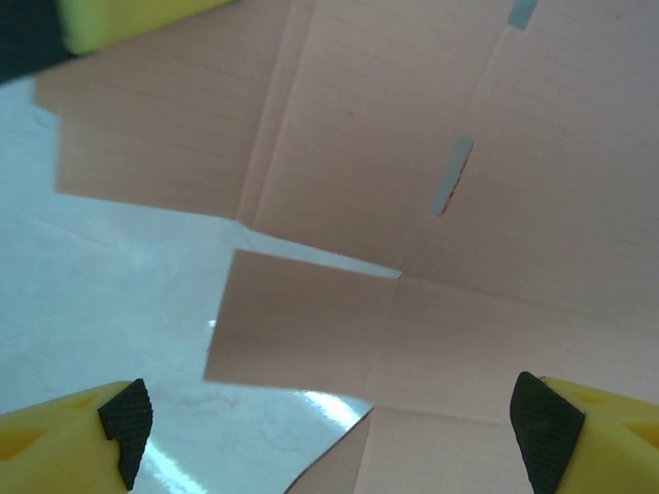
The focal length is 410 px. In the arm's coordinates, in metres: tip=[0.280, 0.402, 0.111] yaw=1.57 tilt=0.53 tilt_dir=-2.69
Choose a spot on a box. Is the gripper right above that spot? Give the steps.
Box: pixel (415, 105)
Spot straight below the gripper: (382, 326)
Error right in the image ≈ 0.020 m
Error up in the image ≈ 0.066 m
Image right, in the arm's axes = (cos(yaw), sin(yaw)) = (cos(1.57), sin(1.57)) = (0.001, 1.000)
Image up, in the arm's axes = (-sin(yaw), cos(yaw)) = (-1.000, 0.001)
Move = error right · image right + error up · image up = 0.020 · (0.001, 1.000) + 0.066 · (-1.000, 0.001) = (-0.066, 0.020) m
New position = tip + move = (0.280, 0.402) + (-0.066, 0.020) = (0.214, 0.422) m
Distance to move = √((-0.066)² + 0.020²) = 0.069 m
Lined up (within 0.02 m)? 0.069 ≥ 0.02, so no
